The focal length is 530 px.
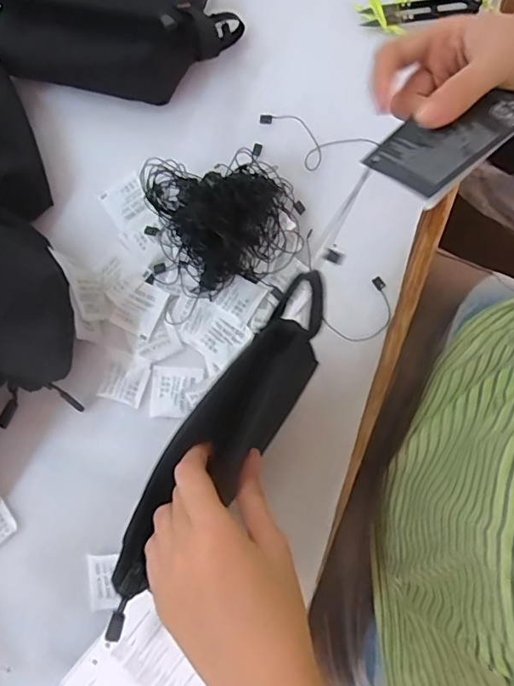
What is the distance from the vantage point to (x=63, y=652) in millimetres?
409

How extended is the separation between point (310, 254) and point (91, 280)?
17.7cm

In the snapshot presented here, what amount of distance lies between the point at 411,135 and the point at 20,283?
0.291 meters

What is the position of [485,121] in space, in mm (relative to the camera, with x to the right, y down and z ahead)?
(121, -117, 268)

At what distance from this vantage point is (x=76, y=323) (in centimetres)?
40.5

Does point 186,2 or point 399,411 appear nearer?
point 186,2

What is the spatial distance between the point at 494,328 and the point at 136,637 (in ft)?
1.185

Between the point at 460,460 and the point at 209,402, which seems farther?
the point at 460,460

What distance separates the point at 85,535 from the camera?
1.348 feet

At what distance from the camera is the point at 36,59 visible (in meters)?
0.424

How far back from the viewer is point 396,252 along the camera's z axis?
1.372 feet

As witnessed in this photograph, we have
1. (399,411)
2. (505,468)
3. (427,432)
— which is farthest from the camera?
(399,411)

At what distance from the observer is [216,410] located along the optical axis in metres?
0.340

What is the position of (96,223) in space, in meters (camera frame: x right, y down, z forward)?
(-0.137, -0.103, 0.447)

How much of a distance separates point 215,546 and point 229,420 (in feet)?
0.276

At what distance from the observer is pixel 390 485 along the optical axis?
443 mm

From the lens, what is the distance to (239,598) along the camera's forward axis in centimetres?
27.9

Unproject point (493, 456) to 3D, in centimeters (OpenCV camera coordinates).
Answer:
(15.3, 7.3, 34.7)

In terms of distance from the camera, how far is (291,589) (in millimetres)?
293

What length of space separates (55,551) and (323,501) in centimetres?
20.3

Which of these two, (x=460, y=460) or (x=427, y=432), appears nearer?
(x=460, y=460)

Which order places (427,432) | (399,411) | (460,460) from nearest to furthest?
(460,460) → (427,432) → (399,411)

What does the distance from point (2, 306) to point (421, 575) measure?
0.360 m
